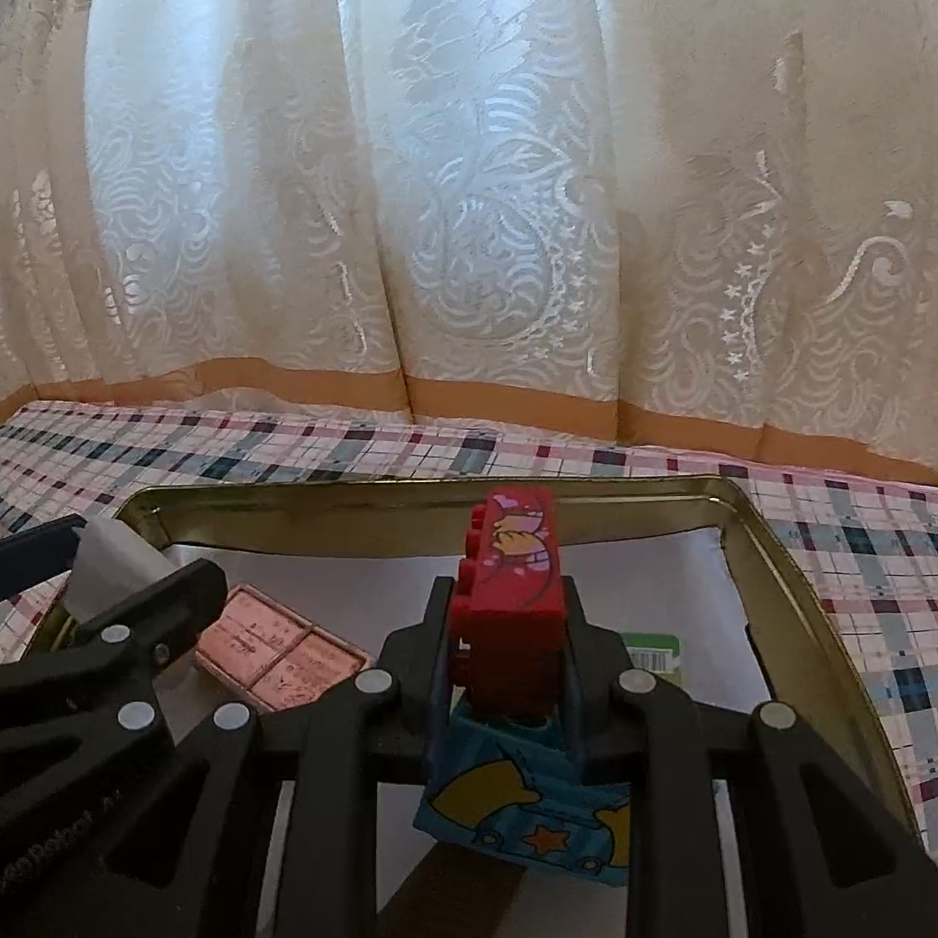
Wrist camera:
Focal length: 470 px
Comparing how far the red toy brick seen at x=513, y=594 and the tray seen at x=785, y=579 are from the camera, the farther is the tray.
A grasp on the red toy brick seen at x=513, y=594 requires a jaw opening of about 0.9 inches.
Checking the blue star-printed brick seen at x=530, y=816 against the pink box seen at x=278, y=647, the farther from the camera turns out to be the pink box.
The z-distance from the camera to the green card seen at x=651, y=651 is 5.6 inches.
